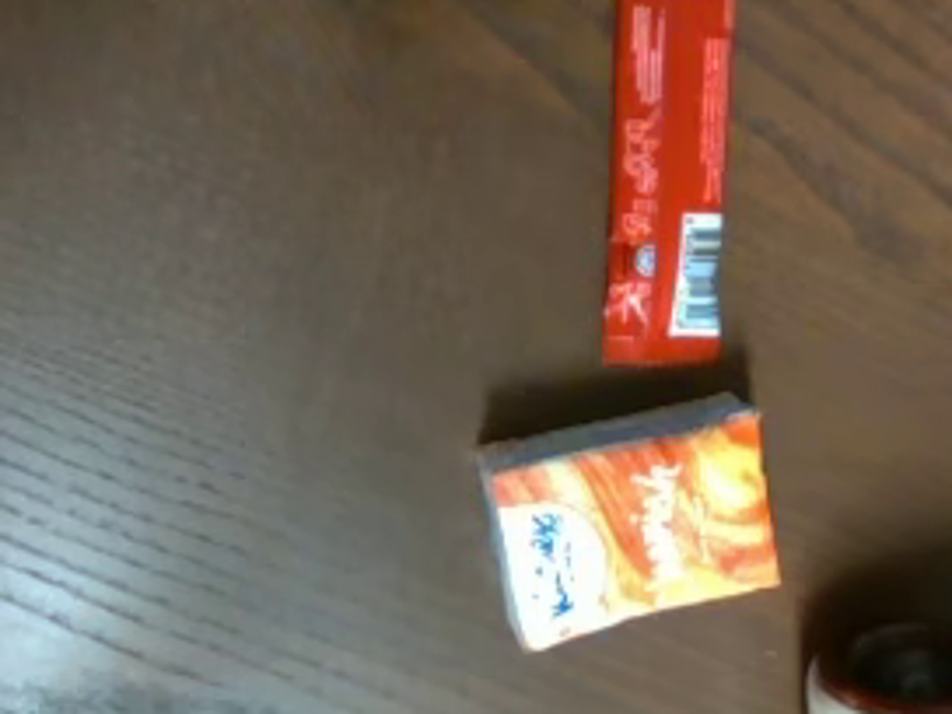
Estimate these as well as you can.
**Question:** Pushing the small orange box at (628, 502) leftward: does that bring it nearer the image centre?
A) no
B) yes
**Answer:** B

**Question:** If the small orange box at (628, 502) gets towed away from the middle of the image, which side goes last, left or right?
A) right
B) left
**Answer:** B

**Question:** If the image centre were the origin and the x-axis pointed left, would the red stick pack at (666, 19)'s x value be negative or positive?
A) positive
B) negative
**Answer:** B

